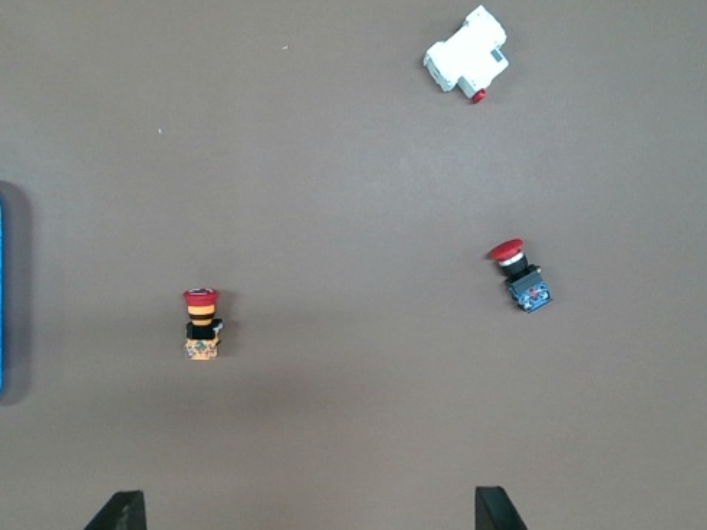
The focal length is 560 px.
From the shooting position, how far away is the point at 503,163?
24.86 inches

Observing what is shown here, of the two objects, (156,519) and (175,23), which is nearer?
(175,23)

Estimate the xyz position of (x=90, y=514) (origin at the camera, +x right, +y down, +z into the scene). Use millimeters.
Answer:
(-322, 307, 661)

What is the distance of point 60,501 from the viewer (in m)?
0.660

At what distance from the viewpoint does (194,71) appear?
624mm

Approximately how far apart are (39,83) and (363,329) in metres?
0.456

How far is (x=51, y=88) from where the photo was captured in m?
0.625

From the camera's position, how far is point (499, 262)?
61.4 cm

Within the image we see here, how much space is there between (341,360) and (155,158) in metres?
0.312

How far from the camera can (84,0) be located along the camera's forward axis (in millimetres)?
619

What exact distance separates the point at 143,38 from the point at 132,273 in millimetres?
261

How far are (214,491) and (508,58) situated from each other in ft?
1.983

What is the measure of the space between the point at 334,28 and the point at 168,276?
1.092ft

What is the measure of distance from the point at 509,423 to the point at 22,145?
64.5 cm

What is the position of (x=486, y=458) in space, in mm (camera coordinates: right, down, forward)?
(159, 232, 657)

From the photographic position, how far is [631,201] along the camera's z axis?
634 mm

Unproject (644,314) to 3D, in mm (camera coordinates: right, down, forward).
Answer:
(335, 57, 644)

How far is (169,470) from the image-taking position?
0.658m

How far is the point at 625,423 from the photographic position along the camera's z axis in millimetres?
654
